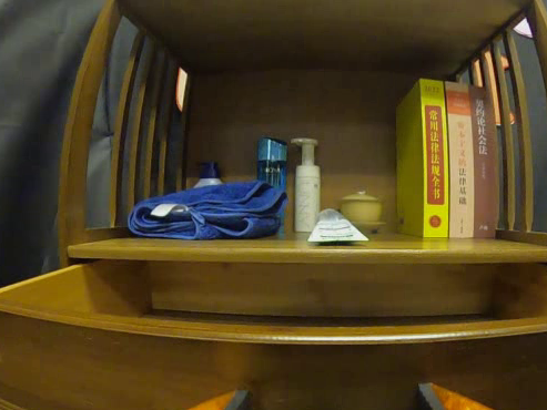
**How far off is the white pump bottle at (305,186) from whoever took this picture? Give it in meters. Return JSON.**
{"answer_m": 0.636}

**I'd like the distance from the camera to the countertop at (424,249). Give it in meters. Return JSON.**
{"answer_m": 0.329}

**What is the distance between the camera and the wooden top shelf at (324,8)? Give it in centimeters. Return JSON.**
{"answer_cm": 45.8}

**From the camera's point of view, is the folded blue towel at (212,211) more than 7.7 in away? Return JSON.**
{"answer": true}

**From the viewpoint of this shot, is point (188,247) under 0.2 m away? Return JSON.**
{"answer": false}

